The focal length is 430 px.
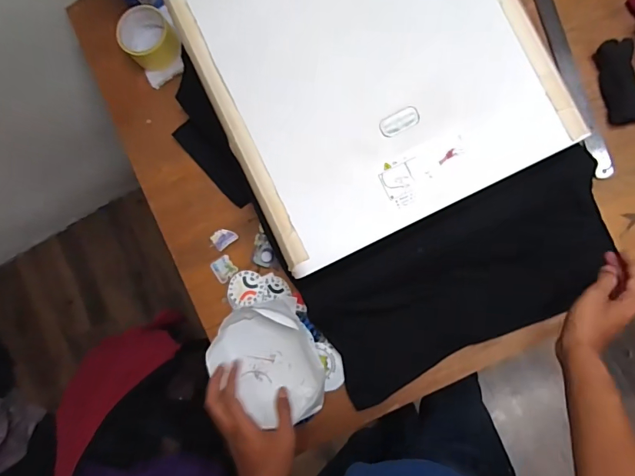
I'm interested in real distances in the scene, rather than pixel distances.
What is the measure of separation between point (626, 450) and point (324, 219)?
1.331 feet

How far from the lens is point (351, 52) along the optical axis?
569 millimetres

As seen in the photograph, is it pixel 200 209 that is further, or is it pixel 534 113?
pixel 200 209

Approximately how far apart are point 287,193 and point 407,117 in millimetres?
177

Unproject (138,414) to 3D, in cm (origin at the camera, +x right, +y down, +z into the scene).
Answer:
(-34.3, 34.4, 82.1)

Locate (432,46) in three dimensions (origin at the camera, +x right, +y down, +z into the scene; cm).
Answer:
(14.3, -23.2, 54.3)

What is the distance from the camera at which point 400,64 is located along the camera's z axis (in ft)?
1.80

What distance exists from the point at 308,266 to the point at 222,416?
0.21 meters

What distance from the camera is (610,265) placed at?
1.749ft

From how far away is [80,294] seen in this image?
170.3cm

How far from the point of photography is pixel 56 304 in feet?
5.56

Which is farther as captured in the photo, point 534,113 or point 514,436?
point 514,436

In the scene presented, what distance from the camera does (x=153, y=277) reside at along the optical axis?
5.400 ft

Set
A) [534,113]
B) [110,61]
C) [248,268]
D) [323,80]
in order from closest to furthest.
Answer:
[534,113] → [323,80] → [248,268] → [110,61]

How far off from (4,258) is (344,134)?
1.64 m

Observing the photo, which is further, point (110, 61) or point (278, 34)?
point (110, 61)

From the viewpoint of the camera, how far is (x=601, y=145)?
654 millimetres

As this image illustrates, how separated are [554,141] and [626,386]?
118.2cm

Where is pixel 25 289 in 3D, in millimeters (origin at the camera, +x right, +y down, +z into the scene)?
(-1116, 208, 1714)

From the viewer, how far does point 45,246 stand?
69.69 inches

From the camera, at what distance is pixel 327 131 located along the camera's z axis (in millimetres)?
567

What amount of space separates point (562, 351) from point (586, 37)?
1.643 ft

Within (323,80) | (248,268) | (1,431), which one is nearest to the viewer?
(323,80)
